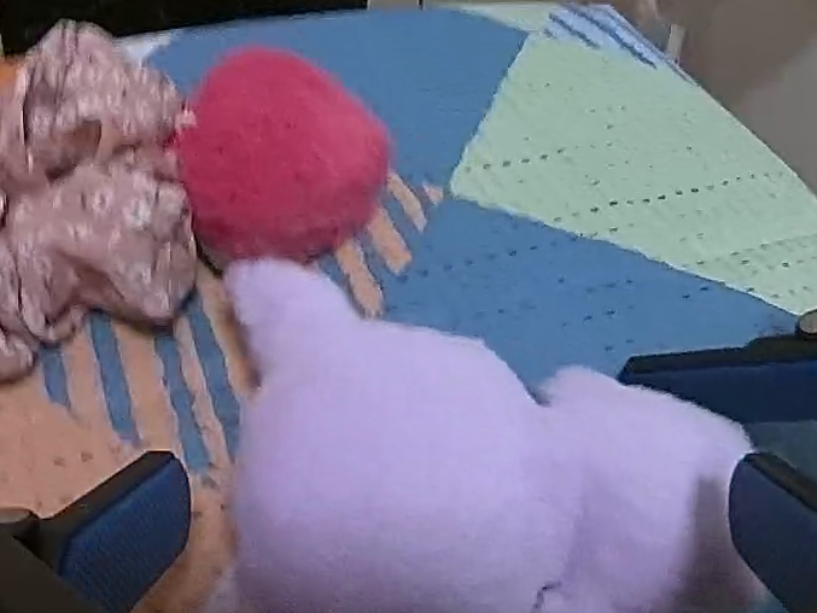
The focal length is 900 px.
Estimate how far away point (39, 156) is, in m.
0.20
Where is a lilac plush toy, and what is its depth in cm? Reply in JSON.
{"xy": [437, 529], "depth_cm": 13.4}
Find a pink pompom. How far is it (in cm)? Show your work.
Location: (282, 163)
Edge pixels: (179, 156), (389, 152)
Apparent size = √((389 - 179)² + (156 - 152)²) = 210 px
Physical size ≈ 5.4 cm
Distance = focal length × physical size / apparent size = 900 × 5.4 / 210 = 23.1 cm
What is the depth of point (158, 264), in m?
0.19
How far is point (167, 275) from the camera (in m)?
0.19
